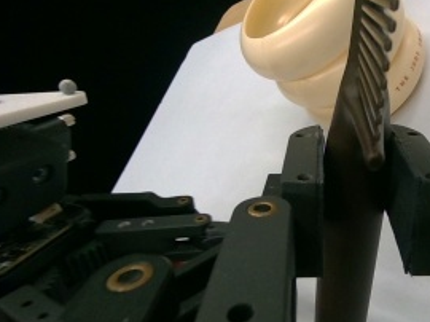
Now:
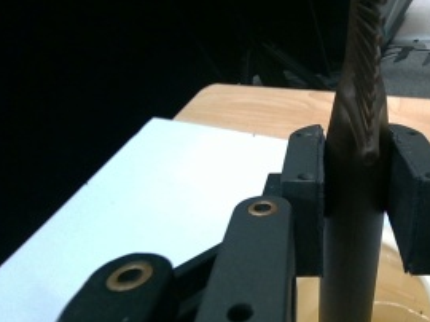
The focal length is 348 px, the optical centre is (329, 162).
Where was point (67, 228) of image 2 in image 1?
[158, 128]
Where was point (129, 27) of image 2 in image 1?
[161, 10]
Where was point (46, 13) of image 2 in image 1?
[97, 15]
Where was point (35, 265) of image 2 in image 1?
[146, 154]
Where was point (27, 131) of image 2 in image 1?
[115, 114]
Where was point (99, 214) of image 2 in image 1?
[175, 110]
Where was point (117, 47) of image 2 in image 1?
[156, 29]
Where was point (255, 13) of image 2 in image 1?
out of view
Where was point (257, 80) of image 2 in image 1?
hidden
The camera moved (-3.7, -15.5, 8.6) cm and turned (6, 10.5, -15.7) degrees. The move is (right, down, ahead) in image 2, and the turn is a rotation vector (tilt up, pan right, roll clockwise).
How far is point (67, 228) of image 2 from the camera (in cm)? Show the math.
Same point in image 1: (158, 128)
Lens distortion: small
With the camera's turn undone = (158, 128) rotated by (-6, -10.5, 15.7) degrees = (87, 104)
Shift in y = 104 − 228 = -124 px
Pixels from centre = 104 − 162 = -58 px
Depth = (focal length × move down − pixels from centre × move ahead) / shift = (348 × (-15.5) − (-58) × 8.6) / (-124) = (-5394 − (-498.8)) / (-124) = -4895.2 / (-124) = 39.5 cm
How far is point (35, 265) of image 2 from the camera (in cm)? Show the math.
Same point in image 1: (146, 154)
Lens distortion: small
With the camera's turn undone = (146, 154) rotated by (-6, -10.5, 15.7) degrees = (62, 127)
Shift in y = 127 − 265 = -138 px
Pixels from centre = 127 − 162 = -35 px
Depth = (focal length × move down − pixels from centre × move ahead) / shift = (348 × (-15.5) − (-35) × 8.6) / (-138) = (-5394 − (-301)) / (-138) = -5093 / (-138) = 36.9 cm
